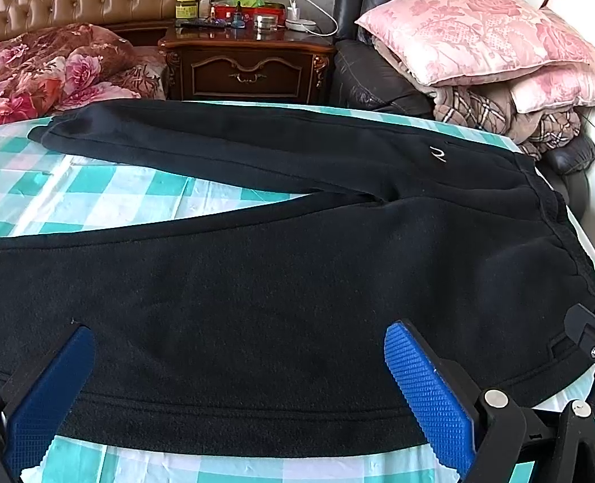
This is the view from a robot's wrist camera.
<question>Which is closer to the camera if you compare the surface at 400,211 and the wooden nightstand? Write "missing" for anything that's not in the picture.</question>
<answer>the surface at 400,211</answer>
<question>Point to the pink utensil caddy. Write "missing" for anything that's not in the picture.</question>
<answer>missing</answer>
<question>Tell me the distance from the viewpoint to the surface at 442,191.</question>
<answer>40.7 cm</answer>
